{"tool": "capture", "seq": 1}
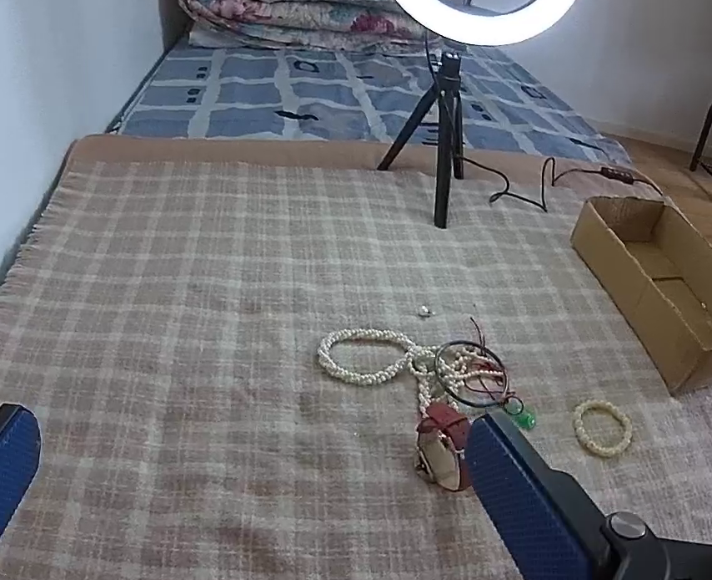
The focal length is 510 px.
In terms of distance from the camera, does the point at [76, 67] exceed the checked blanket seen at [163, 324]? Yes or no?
yes
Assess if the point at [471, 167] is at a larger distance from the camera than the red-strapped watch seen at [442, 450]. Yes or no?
yes
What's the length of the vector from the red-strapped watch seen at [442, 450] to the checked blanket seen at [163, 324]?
25 cm
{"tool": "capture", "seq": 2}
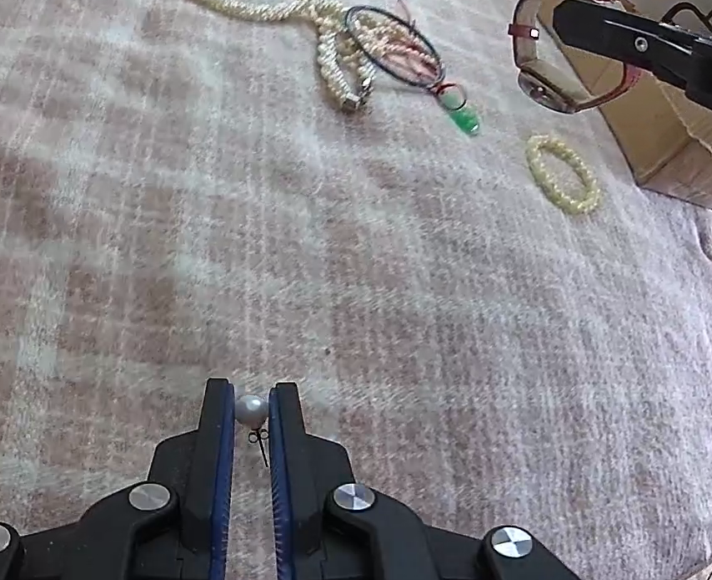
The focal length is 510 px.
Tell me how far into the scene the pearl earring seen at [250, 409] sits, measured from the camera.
12 cm
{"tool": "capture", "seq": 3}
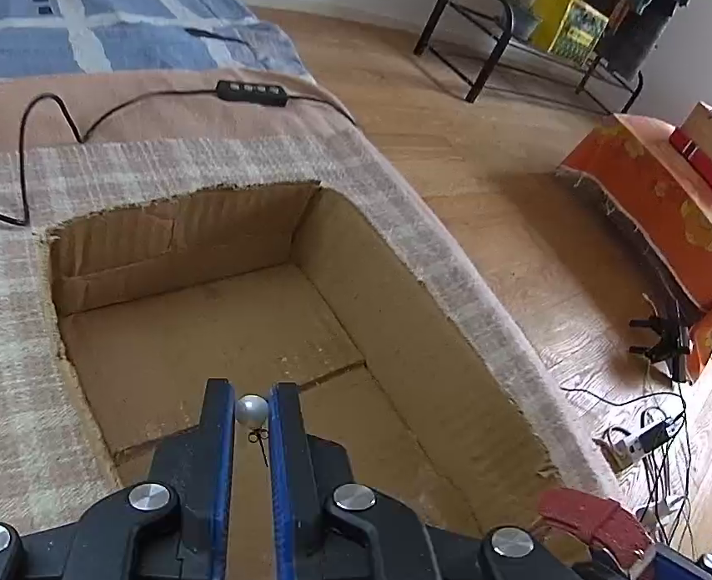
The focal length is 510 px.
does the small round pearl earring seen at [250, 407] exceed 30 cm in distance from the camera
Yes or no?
no
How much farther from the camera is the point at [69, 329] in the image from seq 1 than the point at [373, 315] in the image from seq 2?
19 cm
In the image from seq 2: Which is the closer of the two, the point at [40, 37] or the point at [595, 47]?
the point at [595, 47]
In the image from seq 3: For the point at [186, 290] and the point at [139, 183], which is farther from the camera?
the point at [139, 183]
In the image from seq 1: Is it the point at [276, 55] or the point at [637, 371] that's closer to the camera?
the point at [637, 371]
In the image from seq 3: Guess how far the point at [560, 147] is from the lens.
179 cm
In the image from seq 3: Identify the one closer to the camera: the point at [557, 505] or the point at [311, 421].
the point at [557, 505]
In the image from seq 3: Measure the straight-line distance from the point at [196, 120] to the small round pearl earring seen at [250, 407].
33 cm
